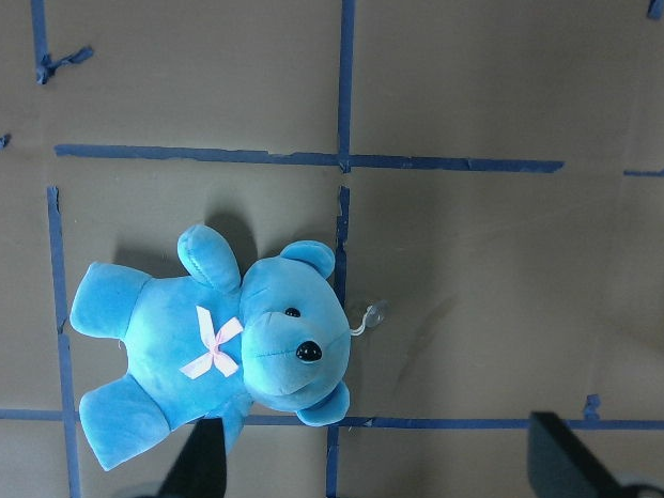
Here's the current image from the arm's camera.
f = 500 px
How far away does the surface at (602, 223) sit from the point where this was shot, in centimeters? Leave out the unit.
43
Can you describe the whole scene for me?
A bright blue teddy bear with a pale pink bow lies on its side on a grayish-brown surface. Strips of dark blue tape mark out a rough grid, with some pieces torn or peeling. Two dark, blurry gripper fingers show at the bottom edge.
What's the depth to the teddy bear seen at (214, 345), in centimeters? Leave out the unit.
38
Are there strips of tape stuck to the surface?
Yes, blue ones.
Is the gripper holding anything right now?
No, its dark fingers are apart with nothing held between them.
